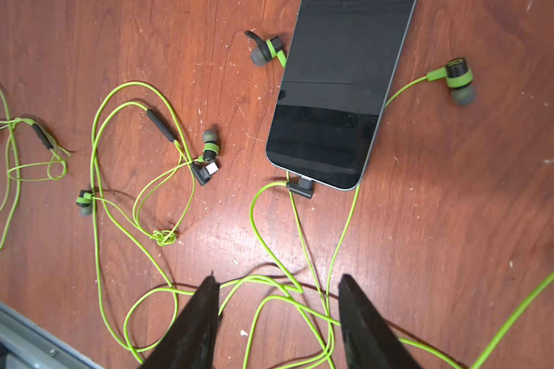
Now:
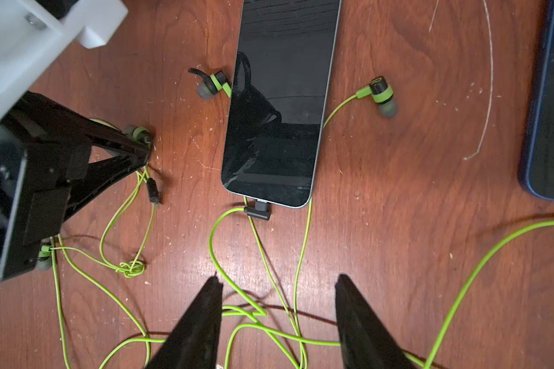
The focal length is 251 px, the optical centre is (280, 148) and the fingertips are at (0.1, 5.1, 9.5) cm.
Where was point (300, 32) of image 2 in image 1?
[371, 1]
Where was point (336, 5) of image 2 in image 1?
out of view
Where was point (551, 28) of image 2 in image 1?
out of view
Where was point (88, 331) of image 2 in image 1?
[121, 278]
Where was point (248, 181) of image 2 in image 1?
[294, 156]
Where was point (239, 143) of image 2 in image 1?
[289, 116]
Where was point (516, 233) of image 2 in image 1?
out of view
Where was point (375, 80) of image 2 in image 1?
[454, 62]
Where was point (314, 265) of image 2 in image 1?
[353, 252]
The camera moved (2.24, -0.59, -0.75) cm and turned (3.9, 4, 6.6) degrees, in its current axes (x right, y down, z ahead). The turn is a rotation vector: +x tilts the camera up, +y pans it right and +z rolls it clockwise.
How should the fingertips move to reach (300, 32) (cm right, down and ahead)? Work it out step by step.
Match in image 1: (371, 1)
Lens distortion: small
With the camera's turn undone = (371, 1) rotated by (-3.9, -4, -6.6) degrees = (333, 18)
Parallax in x = 333 - 300 = 33 px
Pixels from centre = 333 - 280 = 53 px
Depth = (focal length × move right - pixels from centre × move ahead) / parallax = (251 × 2.24 - 53 × (-0.75)) / 33 = (562.24 - (-39.75)) / 33 = 601.99 / 33 = 18.2 cm
Right of the camera ≈ 1.5 cm
Down from the camera ≈ -7.9 cm
Offset = (right, down, depth) - fingertips = (1.5, -7.9, 18.2) - (0.1, 5.1, 9.5) = (1.4, -13.0, 8.7) cm
Is that point where the fingertips would close? no
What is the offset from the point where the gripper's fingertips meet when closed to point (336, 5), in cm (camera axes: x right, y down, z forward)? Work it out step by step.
Match in image 1: out of view, so can't triangulate
Depth ≈ 16.6 cm
Right of the camera ≈ 3.7 cm
Down from the camera ≈ -8.9 cm
Offset = (right, down, depth) - fingertips = (3.7, -8.9, 16.6) - (0.1, 5.1, 9.5) = (3.6, -14.0, 7.1) cm
Is that point where the fingertips would close? no
